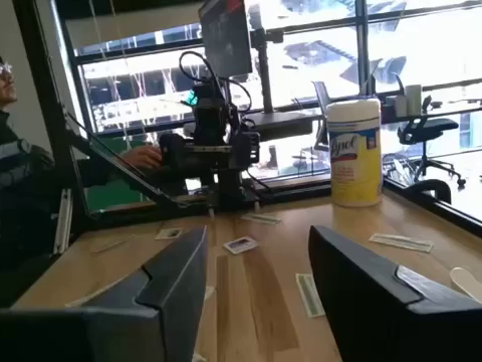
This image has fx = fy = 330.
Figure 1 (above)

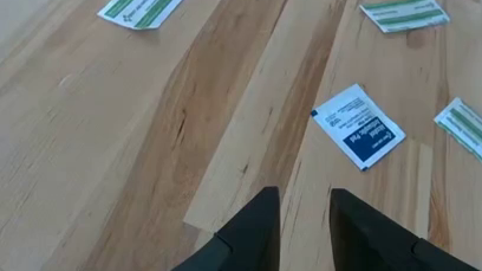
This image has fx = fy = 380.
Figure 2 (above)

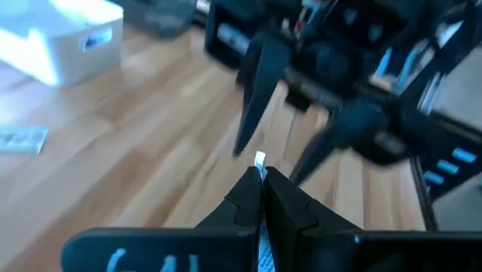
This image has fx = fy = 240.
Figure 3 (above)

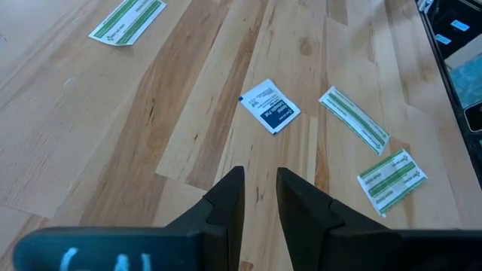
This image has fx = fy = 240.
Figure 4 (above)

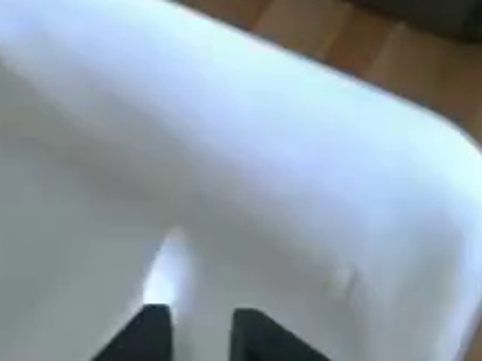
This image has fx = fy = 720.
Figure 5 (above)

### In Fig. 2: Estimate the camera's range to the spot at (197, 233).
About 187 mm

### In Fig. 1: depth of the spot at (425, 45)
About 3476 mm

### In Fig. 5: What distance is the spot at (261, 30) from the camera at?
About 266 mm

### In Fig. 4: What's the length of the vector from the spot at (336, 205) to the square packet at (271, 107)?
About 184 mm

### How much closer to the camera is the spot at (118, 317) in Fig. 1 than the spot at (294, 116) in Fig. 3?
404 mm

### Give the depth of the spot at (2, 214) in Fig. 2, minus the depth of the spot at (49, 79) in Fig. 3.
-155 mm

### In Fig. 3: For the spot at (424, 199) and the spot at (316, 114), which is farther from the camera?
The spot at (316, 114)

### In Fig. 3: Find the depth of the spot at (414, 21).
About 133 mm

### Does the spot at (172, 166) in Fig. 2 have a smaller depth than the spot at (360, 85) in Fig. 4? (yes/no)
Yes

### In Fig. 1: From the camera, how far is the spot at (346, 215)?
About 648 mm

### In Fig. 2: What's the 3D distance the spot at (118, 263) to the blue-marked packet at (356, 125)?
About 161 mm

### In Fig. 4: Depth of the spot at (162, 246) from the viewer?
About 35 mm

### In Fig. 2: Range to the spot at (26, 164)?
About 188 mm

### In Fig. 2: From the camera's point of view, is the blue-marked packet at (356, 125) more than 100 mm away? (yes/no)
Yes

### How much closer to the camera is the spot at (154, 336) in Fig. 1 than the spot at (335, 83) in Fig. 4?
248 mm

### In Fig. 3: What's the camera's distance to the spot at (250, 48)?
About 168 mm

